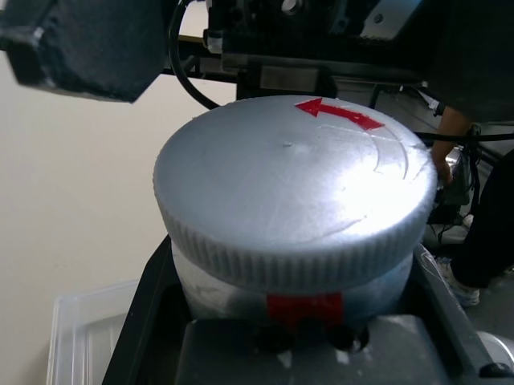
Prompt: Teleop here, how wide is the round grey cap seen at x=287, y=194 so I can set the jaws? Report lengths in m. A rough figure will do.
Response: approx. 0.06m

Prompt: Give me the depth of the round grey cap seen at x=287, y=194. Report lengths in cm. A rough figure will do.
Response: approx. 6cm

